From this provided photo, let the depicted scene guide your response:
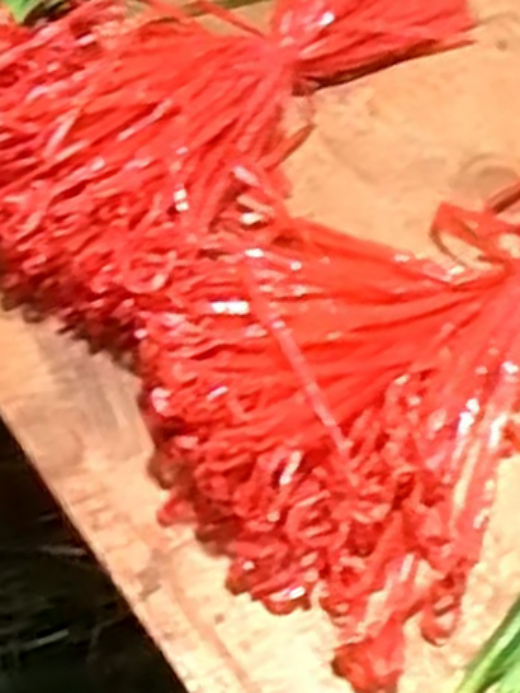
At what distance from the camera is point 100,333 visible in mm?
541

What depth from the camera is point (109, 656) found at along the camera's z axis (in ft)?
3.33

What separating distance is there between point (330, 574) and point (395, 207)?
0.683 ft

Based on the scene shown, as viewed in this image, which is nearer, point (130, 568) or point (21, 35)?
point (130, 568)

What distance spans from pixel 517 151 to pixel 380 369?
18.9 centimetres

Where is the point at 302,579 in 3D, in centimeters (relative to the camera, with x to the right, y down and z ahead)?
(1.7, 9.4, 47.5)

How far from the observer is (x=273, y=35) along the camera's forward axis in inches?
23.74

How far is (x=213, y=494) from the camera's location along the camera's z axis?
46.2cm

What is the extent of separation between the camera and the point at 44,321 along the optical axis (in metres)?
0.55

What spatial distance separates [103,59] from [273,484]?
245 millimetres

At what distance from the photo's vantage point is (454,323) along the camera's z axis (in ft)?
1.67

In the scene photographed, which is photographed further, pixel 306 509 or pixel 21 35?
pixel 21 35

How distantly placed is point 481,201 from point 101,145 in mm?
201

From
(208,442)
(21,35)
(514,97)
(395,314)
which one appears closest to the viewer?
(208,442)

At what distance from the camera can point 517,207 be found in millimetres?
584

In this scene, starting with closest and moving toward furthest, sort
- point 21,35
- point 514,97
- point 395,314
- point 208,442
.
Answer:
point 208,442, point 395,314, point 21,35, point 514,97

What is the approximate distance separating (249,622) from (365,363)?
11.7 cm

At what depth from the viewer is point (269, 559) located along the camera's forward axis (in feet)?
1.56

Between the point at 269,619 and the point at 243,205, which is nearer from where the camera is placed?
the point at 269,619

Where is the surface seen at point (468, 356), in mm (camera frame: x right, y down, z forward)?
(91, 4, 498)

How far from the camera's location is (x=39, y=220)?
0.51 meters

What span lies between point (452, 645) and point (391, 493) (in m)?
0.06

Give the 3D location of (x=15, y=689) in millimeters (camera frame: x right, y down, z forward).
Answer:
(-199, 277, 955)
